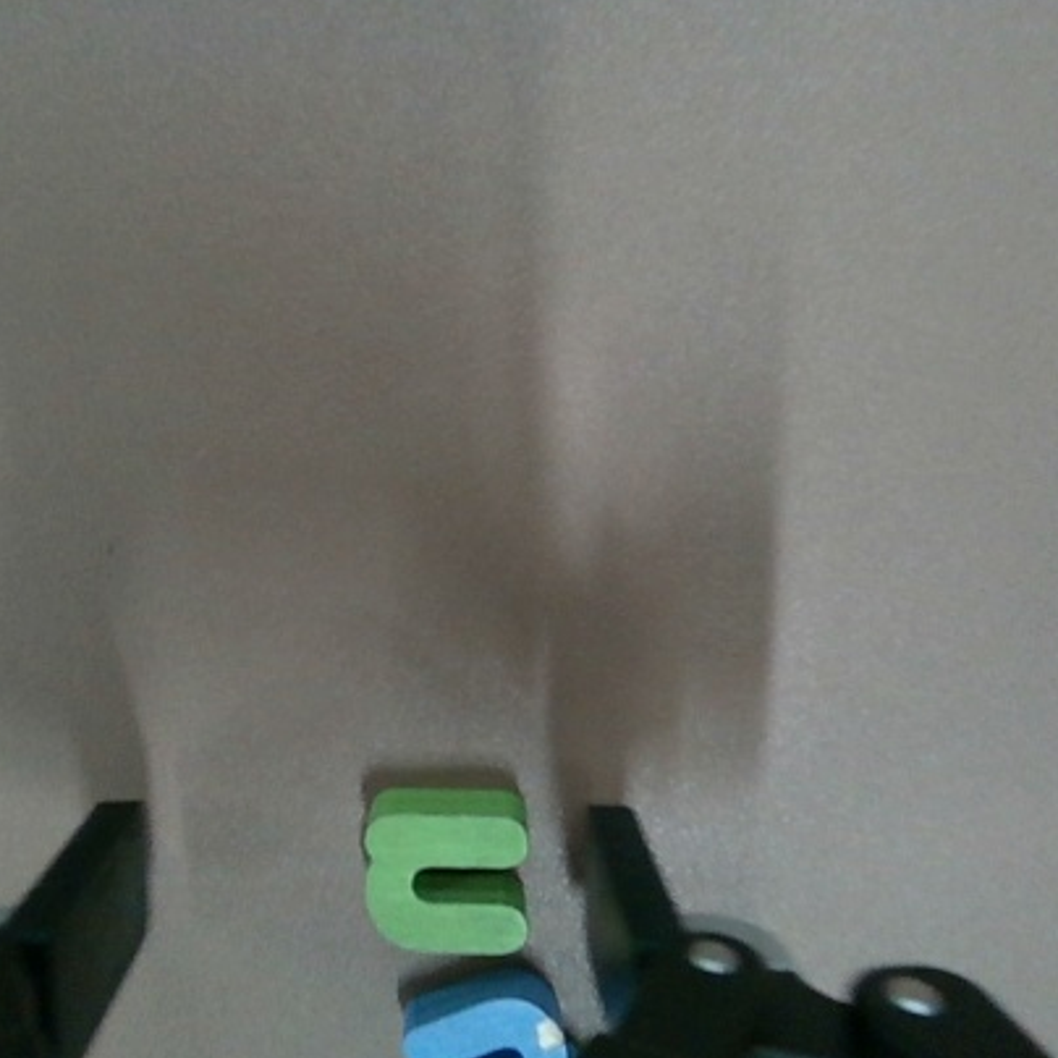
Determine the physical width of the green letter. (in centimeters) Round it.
2
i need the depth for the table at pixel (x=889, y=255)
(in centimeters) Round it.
13
